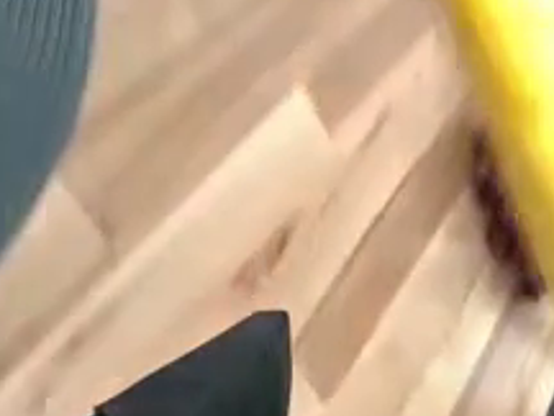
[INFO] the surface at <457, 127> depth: 53.4 cm
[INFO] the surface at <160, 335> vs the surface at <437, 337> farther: the surface at <437, 337>
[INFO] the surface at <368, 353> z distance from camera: 44.8 cm
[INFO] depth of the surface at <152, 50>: 36.9 cm
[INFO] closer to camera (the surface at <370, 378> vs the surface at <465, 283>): the surface at <370, 378>
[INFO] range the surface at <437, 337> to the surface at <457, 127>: 13.9 cm
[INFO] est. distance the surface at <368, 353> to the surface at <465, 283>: 10.6 cm
